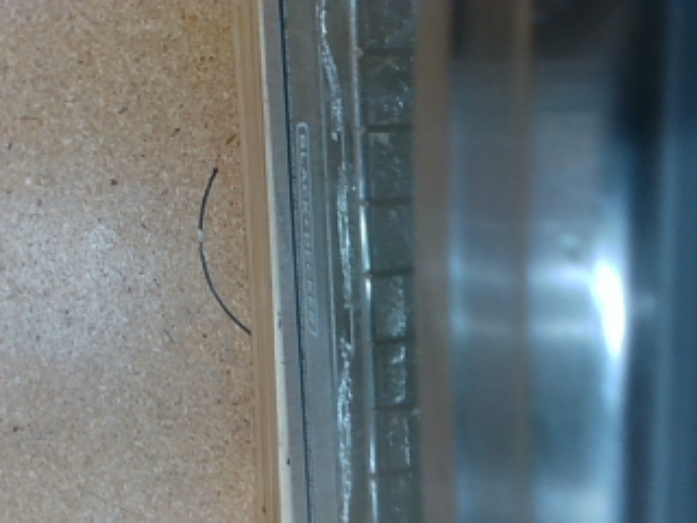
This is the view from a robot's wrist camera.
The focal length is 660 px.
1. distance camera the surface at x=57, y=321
~27.4 cm.
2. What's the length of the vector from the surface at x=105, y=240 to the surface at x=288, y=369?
~10.4 cm.
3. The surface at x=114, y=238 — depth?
~27.6 cm.
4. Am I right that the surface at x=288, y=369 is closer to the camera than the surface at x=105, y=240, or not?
Yes.
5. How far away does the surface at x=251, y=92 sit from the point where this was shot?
~26.2 cm.
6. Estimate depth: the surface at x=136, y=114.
~27.0 cm.
